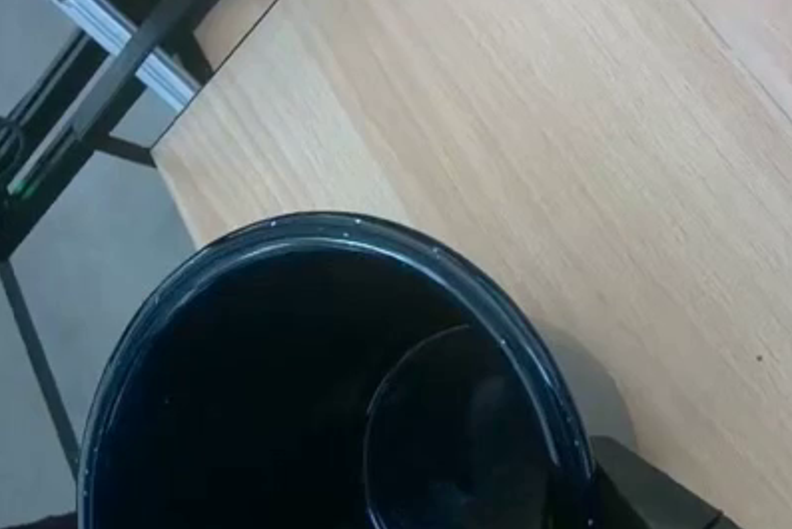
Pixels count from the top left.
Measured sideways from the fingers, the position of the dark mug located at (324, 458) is five centimetres to the left.
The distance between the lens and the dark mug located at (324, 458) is sixteen centimetres.
